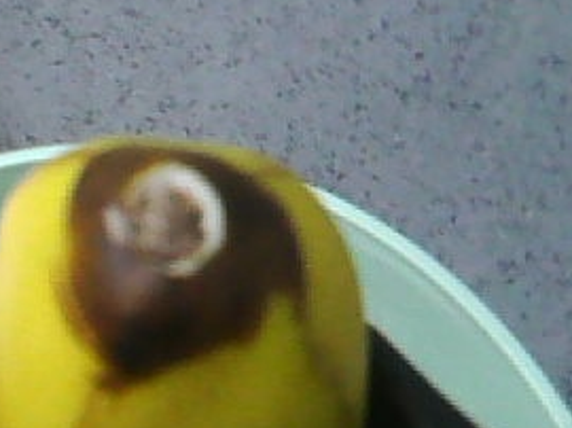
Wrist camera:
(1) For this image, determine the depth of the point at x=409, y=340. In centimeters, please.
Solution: 21.3 cm
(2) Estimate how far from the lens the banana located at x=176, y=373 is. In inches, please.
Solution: 3.3 in
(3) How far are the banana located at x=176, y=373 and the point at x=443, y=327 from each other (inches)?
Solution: 5.1 in
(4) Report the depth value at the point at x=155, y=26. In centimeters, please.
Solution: 36.4 cm
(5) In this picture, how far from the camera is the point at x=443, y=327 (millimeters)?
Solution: 208 mm
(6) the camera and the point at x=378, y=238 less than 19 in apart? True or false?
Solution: True
